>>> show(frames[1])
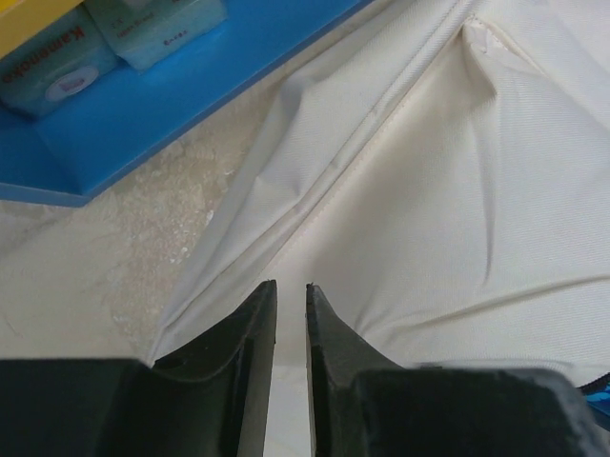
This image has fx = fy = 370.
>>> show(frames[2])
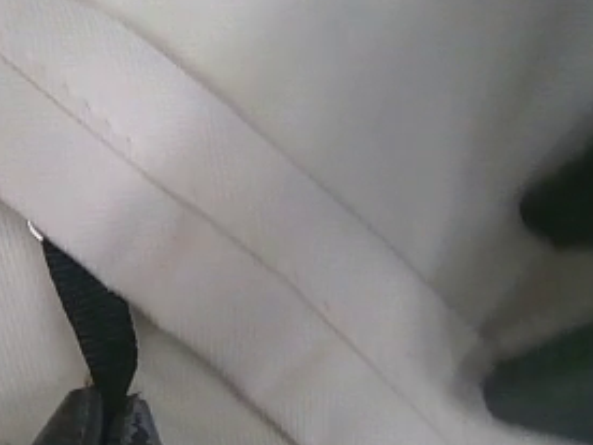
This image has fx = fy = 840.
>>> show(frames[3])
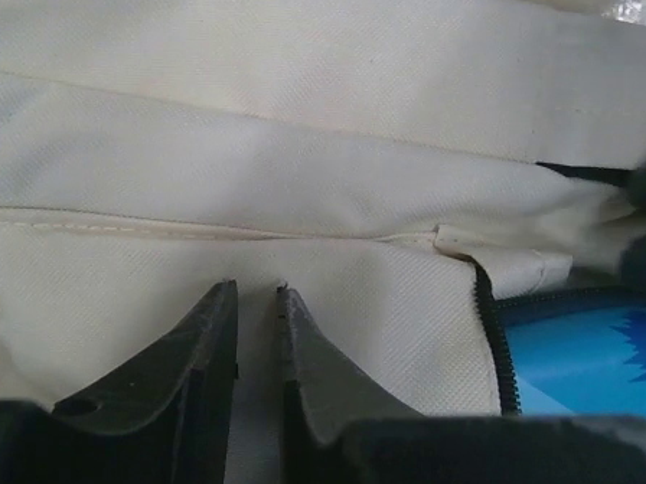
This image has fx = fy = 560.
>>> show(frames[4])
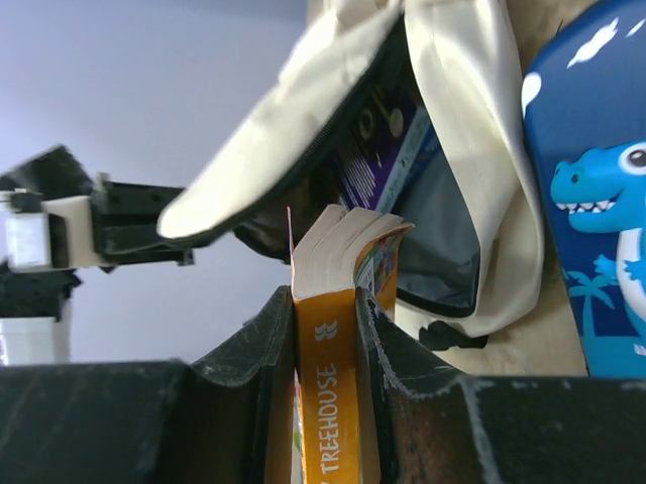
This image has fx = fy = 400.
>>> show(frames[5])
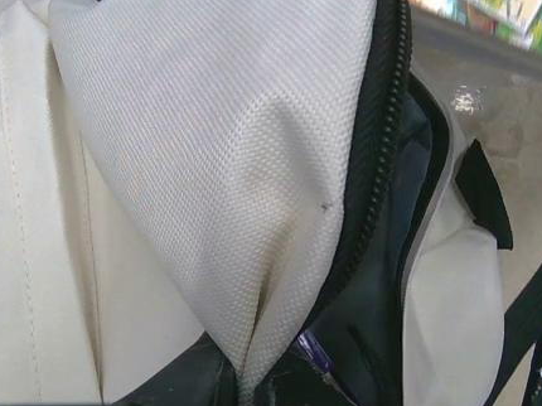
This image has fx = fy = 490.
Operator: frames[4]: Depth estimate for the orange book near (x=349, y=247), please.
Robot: 14.3 centimeters
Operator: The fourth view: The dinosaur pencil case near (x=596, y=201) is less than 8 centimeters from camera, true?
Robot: no
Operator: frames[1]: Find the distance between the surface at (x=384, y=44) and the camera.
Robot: 20.6 centimeters
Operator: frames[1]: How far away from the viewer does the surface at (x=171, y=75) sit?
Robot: 24.0 centimeters
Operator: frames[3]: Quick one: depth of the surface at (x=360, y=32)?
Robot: 15.4 centimeters
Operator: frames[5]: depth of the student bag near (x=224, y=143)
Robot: 10.0 centimeters
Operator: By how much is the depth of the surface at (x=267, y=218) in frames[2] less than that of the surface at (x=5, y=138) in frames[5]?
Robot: 4.1 centimeters
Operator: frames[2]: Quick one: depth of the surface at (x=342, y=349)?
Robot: 14.8 centimeters
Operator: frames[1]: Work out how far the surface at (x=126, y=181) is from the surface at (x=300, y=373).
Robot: 17.1 centimeters
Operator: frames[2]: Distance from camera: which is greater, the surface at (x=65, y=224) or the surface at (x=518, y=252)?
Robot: the surface at (x=518, y=252)
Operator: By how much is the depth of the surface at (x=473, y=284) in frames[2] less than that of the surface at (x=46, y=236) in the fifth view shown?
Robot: 3.5 centimeters
